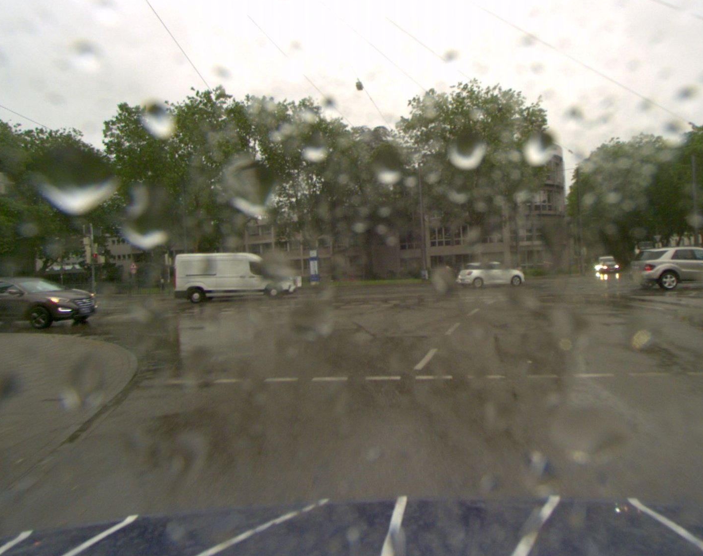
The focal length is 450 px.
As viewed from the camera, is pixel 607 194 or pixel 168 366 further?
pixel 607 194

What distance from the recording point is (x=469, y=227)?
5987 cm

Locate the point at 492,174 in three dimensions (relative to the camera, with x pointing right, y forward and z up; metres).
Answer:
(13.78, 41.76, 9.92)

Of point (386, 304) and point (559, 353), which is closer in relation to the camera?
point (559, 353)

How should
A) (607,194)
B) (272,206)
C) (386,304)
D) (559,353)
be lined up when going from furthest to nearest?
(607,194) → (272,206) → (386,304) → (559,353)

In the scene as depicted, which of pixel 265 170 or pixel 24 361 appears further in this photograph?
pixel 265 170

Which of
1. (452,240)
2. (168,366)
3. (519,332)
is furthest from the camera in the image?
(452,240)

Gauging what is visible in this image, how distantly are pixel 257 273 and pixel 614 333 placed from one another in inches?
704

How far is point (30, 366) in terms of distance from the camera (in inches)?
378

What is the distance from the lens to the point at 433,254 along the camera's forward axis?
62224 mm

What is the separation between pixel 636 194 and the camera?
208ft

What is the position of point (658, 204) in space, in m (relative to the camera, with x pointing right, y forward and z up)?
(47.29, 63.67, 11.25)

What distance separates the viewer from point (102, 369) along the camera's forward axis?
8.66 meters

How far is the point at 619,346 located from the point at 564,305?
21.3ft

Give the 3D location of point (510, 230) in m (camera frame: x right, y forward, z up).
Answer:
(21.49, 57.95, 6.26)

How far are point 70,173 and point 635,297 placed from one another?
241 ft

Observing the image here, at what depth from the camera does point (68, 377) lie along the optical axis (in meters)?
8.38

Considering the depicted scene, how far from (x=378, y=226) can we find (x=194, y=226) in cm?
2342

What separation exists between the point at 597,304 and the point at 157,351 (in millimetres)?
12736

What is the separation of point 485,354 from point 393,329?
357 cm

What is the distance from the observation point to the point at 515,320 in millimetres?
11503

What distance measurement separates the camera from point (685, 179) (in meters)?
50.7

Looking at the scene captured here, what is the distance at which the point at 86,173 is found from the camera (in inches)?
2707
